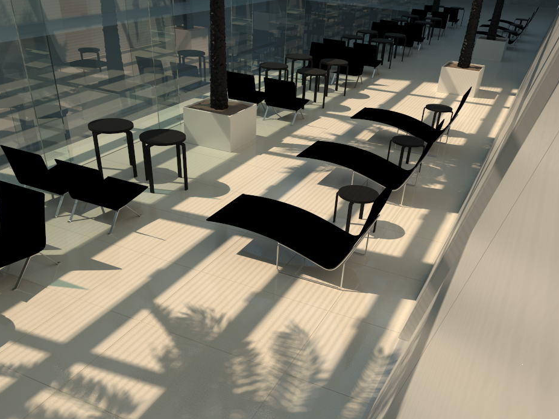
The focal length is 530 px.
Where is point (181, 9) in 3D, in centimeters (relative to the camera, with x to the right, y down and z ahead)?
(-183, -368, 1080)

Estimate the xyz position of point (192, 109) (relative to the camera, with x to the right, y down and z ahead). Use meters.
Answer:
(-1.57, -1.77, 10.05)

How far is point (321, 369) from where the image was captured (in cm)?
477

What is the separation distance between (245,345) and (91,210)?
3688 mm

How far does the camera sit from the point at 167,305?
5580mm

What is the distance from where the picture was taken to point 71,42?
8.50m

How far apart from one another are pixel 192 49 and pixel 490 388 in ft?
37.5

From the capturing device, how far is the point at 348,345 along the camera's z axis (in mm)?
5100

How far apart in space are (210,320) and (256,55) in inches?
383

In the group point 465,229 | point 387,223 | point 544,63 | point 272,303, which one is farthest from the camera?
point 387,223

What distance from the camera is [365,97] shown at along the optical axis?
562 inches

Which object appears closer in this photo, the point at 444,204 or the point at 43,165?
the point at 43,165

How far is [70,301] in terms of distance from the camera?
18.3 ft

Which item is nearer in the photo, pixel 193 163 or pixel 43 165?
pixel 43 165

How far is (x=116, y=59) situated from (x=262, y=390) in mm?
6868

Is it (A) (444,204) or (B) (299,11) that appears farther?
(B) (299,11)

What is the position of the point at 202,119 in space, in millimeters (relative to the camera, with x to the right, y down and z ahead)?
(-1386, -1587, 10039)

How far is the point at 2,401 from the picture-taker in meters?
4.23

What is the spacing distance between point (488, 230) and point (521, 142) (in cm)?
276

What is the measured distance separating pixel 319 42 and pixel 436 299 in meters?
15.9

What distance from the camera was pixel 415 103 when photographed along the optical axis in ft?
45.7

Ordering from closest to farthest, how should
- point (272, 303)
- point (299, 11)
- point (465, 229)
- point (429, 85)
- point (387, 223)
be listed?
point (465, 229)
point (272, 303)
point (387, 223)
point (299, 11)
point (429, 85)

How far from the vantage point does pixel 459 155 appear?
1054 centimetres
